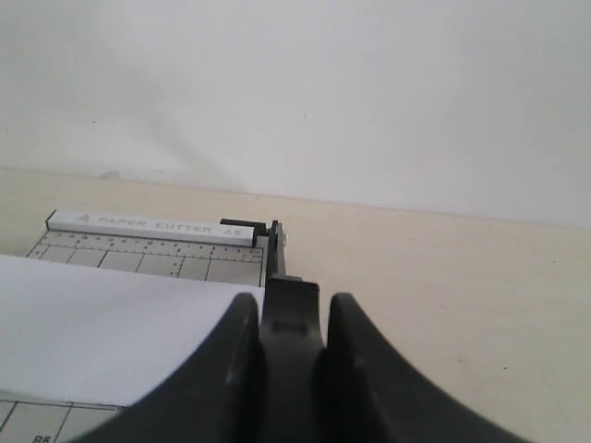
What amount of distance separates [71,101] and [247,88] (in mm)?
185

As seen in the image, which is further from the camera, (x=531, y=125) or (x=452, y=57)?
(x=531, y=125)

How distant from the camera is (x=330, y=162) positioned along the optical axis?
0.51m

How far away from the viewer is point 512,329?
1.238ft

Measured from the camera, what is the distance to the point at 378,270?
43.0cm

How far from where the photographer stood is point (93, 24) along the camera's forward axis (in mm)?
437

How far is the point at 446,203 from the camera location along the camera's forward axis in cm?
53.3

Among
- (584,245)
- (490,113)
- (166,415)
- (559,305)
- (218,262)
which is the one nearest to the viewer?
(166,415)

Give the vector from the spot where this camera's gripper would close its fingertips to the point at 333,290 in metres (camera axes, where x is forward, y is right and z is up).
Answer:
(0.277, 0.035, -0.045)

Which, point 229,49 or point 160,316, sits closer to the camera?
point 160,316

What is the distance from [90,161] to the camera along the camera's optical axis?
516 mm

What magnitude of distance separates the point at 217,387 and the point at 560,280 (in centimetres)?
46.9

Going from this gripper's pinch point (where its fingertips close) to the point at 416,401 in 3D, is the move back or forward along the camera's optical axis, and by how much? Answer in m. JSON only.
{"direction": "back", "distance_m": 0.056}

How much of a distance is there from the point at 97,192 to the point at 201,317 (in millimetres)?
273

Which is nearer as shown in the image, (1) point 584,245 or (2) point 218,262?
(2) point 218,262

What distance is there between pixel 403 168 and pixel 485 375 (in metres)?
0.24

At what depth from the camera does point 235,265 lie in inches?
13.86

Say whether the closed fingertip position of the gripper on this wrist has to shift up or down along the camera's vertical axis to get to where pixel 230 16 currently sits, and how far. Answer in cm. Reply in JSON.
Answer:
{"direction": "up", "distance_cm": 20.7}

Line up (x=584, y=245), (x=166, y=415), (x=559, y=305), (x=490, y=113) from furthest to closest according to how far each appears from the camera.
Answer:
(x=584, y=245), (x=490, y=113), (x=559, y=305), (x=166, y=415)

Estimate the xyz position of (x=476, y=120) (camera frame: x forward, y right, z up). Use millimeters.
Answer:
(477, 190, 86)

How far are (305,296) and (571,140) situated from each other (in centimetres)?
48.2

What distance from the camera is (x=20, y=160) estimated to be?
51.9 cm

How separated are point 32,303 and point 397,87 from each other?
0.37 meters

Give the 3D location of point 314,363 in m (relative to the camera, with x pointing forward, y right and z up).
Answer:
(0.086, 0.004, -0.030)

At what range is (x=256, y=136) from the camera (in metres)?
0.49

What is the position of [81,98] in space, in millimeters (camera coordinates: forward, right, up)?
(477, -221, 108)

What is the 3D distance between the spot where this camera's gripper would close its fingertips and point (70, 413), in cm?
17.5
